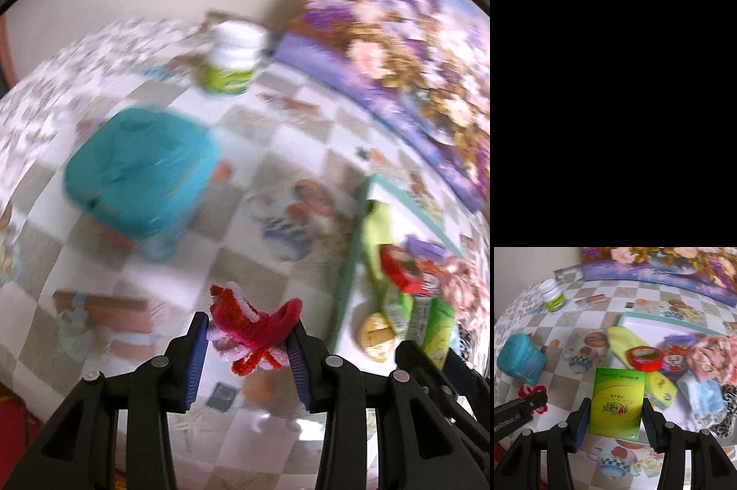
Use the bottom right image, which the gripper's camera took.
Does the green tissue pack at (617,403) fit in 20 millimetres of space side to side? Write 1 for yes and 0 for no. 0
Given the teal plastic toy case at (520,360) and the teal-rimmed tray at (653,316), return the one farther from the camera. the teal-rimmed tray
